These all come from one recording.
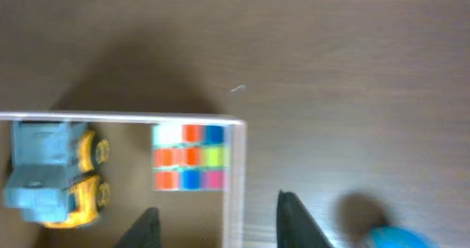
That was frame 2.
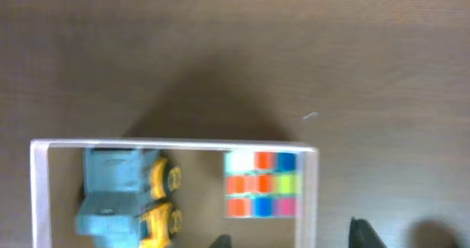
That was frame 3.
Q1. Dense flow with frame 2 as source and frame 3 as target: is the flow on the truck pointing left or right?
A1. Right

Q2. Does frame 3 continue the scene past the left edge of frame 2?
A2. Yes

